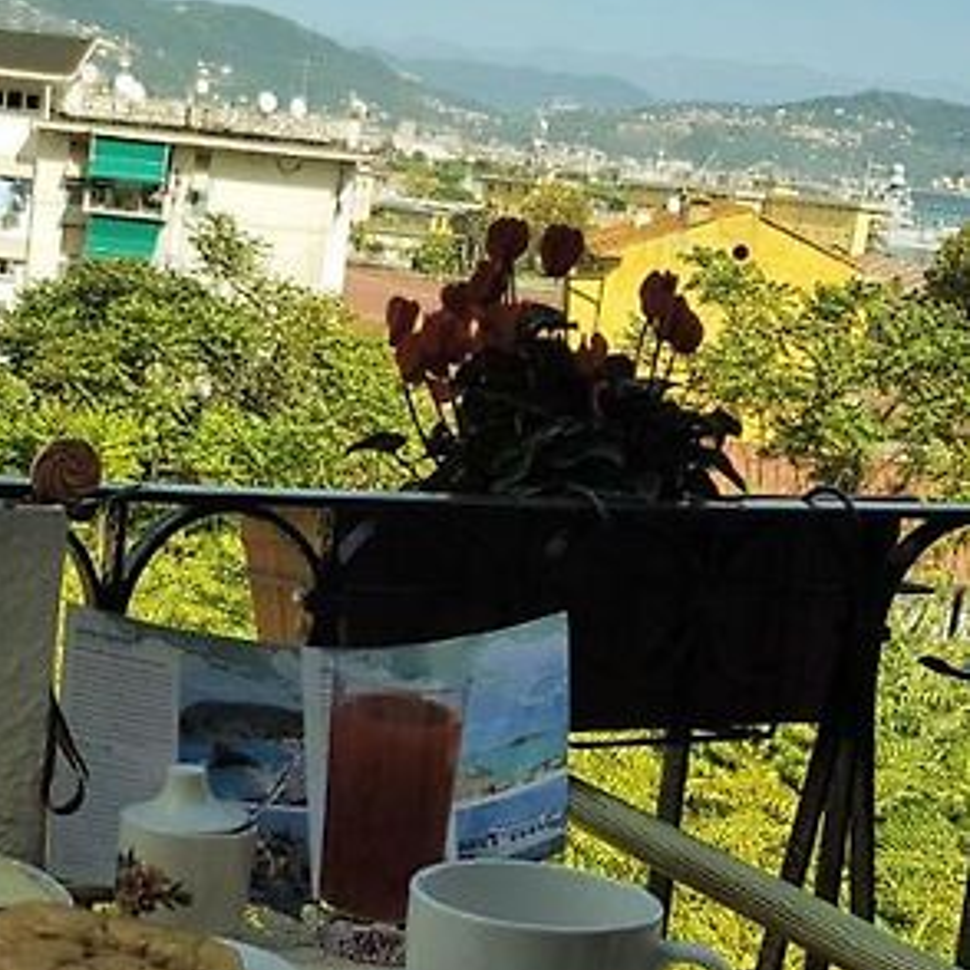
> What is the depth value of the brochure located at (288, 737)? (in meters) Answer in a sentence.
It's roughly 1.63 m from the lens.
